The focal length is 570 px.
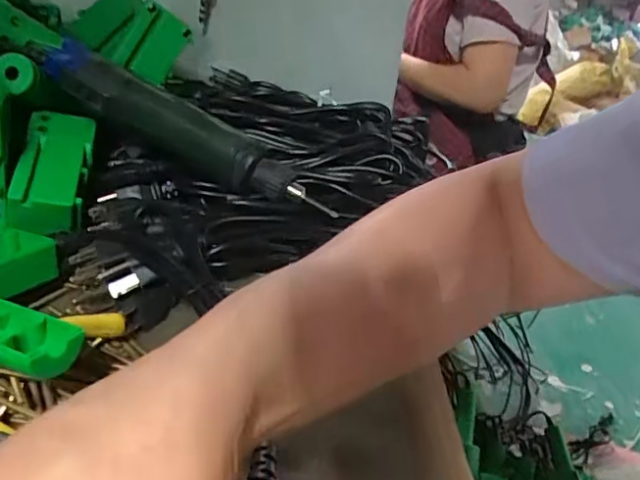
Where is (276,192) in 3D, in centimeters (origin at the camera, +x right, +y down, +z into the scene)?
(-3.2, -3.5, 42.1)

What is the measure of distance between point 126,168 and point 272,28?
0.336 m

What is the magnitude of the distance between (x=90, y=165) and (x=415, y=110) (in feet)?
2.260

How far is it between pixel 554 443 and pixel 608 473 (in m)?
0.314

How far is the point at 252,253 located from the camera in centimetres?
40.1

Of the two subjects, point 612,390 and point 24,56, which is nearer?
point 24,56

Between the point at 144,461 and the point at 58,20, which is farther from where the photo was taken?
the point at 58,20

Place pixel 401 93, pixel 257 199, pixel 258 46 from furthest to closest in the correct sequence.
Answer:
pixel 401 93, pixel 258 46, pixel 257 199

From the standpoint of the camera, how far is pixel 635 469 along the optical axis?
1247 millimetres

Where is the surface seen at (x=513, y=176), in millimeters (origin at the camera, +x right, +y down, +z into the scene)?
(101, -33, 298)

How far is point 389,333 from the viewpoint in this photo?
0.234 meters

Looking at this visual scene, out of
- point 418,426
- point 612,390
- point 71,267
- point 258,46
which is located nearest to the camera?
point 418,426

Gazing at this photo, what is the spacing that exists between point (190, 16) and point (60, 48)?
0.227m

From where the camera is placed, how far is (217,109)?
51.4 cm

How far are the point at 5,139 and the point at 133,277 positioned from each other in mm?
154

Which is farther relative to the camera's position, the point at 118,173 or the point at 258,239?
the point at 118,173

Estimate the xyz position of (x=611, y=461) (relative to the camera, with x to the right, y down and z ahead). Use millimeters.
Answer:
(646, 493, 1260)

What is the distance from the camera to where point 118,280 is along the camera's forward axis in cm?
36.4

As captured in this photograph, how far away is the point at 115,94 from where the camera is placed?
1.418 feet

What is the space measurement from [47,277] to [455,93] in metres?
0.792

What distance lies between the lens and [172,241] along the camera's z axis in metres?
0.393

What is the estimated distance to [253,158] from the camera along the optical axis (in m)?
0.410

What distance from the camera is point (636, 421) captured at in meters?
1.436
